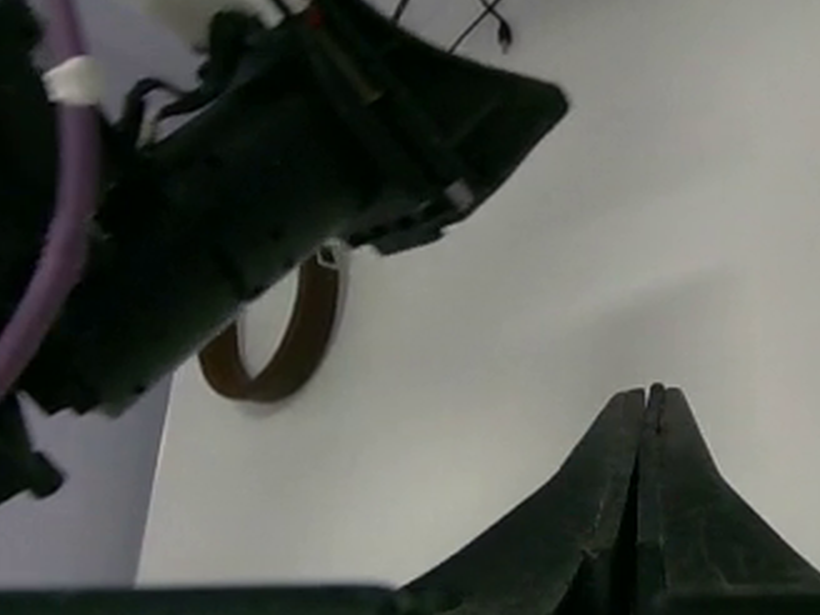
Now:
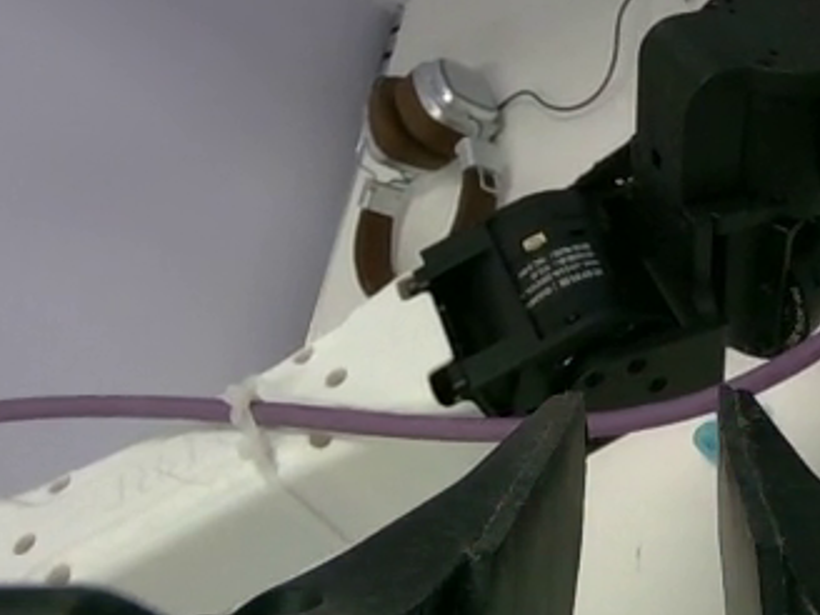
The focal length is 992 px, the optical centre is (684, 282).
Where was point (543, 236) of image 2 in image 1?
moved
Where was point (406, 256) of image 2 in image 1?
[251, 342]
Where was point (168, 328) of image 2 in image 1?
hidden
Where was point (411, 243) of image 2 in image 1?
[255, 328]
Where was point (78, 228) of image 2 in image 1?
out of view
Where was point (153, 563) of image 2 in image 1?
out of view
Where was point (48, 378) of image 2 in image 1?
out of view
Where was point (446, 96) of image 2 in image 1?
hidden
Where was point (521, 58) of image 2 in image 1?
hidden
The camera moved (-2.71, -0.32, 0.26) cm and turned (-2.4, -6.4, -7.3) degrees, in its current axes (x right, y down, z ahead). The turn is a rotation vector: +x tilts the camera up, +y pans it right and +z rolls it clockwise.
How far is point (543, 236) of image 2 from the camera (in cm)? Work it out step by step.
Match in image 1: it moved, so can't triangulate
Depth by eye ≈ 30.2 cm
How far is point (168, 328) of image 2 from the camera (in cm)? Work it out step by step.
Match in image 1: hidden, so can't triangulate
Depth by eye ≈ 83.3 cm
